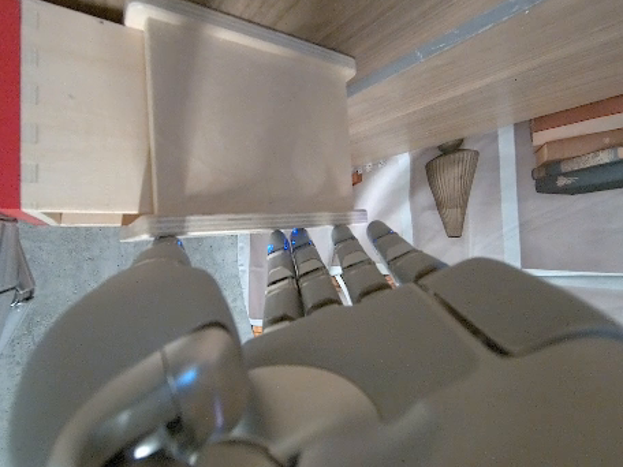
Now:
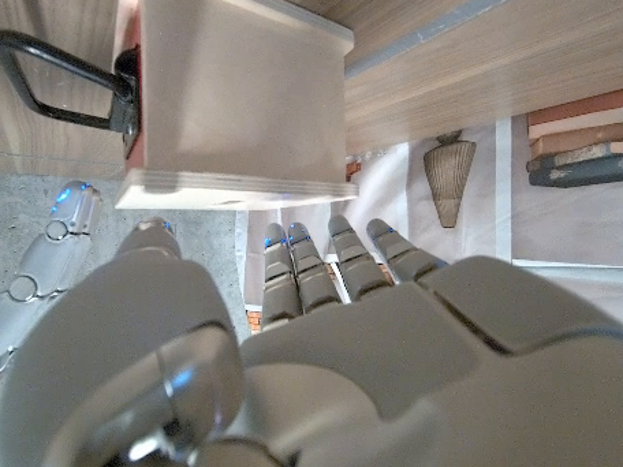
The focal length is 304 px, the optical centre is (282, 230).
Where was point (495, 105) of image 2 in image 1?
[497, 114]
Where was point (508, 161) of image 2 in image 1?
[513, 169]
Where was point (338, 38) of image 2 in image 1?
[339, 67]
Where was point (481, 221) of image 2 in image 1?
[488, 230]
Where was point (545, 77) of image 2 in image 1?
[548, 86]
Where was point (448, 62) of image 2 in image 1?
[449, 77]
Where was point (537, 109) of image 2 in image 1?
[539, 116]
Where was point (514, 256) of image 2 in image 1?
[524, 265]
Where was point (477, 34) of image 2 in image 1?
[478, 51]
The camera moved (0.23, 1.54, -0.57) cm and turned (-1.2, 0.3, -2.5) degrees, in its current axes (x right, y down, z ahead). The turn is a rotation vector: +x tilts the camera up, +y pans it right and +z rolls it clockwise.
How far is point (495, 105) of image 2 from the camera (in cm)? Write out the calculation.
Same point in image 1: (497, 114)
Lens distortion: small, but non-square pixels can throw off triangulation
Depth by eye: about 36.8 cm
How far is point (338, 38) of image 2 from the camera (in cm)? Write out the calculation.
Same point in image 1: (339, 67)
Lens distortion: small, but non-square pixels can throw off triangulation
Depth by eye: about 21.1 cm
